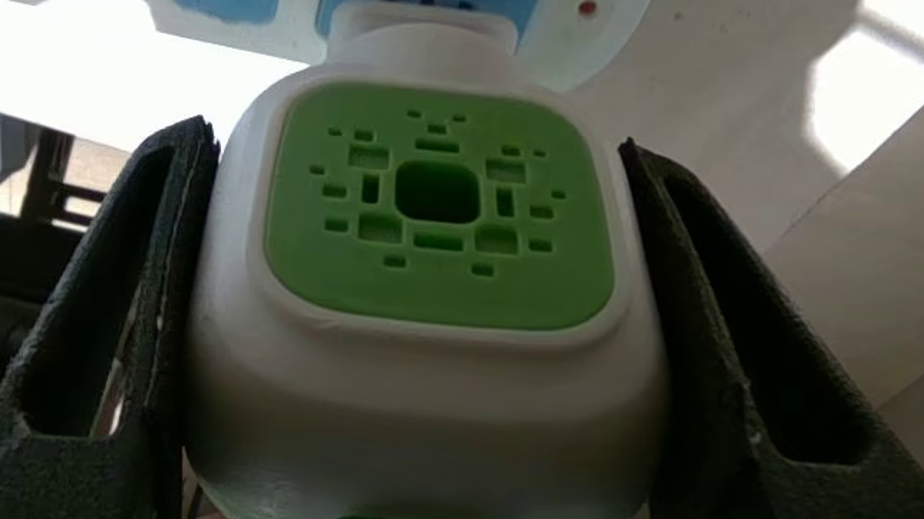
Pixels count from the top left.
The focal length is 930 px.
**What's the grasp width for the green grille (millimeters)? Roughly is fine.**
~33 millimetres

**please estimate depth for the green grille
(in millimeters) Roughly is fine.**
~96 millimetres

